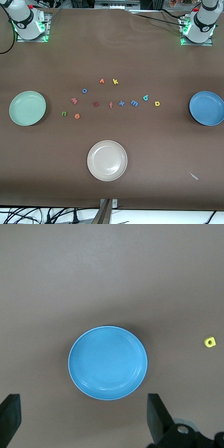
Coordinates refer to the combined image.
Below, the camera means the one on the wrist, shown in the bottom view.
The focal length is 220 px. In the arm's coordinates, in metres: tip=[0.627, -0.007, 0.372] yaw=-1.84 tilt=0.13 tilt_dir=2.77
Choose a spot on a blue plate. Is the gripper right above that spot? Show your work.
Blue plate: pixel (108, 362)
Going straight down, the gripper lands at: (95, 310)
Gap right in the image ≈ 0.027 m
Gap up in the image ≈ -0.137 m
Image right, in the arm's axes = (cos(yaw), sin(yaw)) = (cos(-1.84), sin(-1.84)) = (-0.266, -0.964)
Image up, in the arm's axes = (-sin(yaw), cos(yaw)) = (0.964, -0.266)
Move = gap right * image right + gap up * image up = 0.027 * (-0.266, -0.964) + (-0.137) * (0.964, -0.266) = (-0.139, 0.010) m
New position = tip + move = (0.627, -0.007) + (-0.139, 0.010) = (0.488, 0.003) m
Length of the move = sqrt((-0.139)^2 + 0.010^2) = 0.139 m
Lined up (within 0.02 m)? 0.139 >= 0.02, so no
